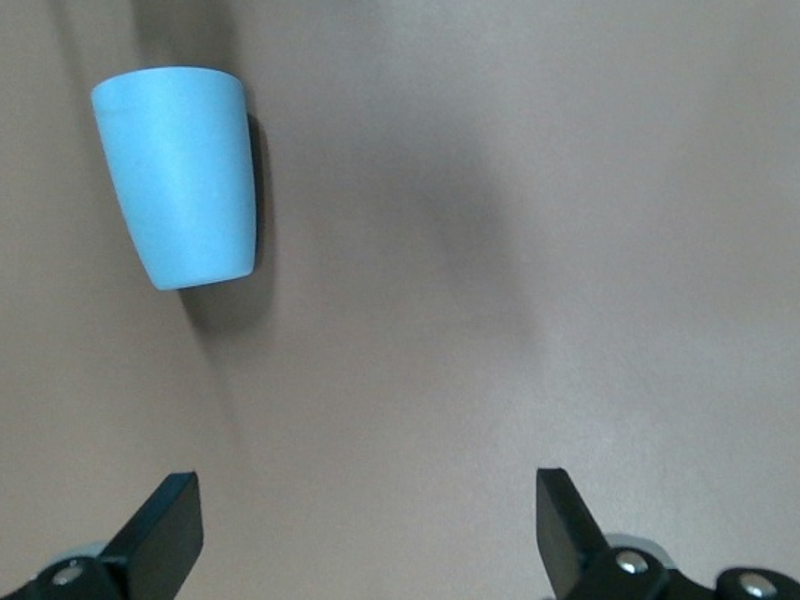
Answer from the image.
**Question:** Sideways, where's the light-blue cup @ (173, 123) compared to the fingertips?
**Answer:** Left: 10.4 cm.

**Question:** How far must the jaws travel forward to reach the level of the light-blue cup?
**Answer:** Approximately 13.2 cm.

**Question:** Operator here: in the gripper camera, should I jog up or down to aim at the light-blue cup?
**Answer:** Up.

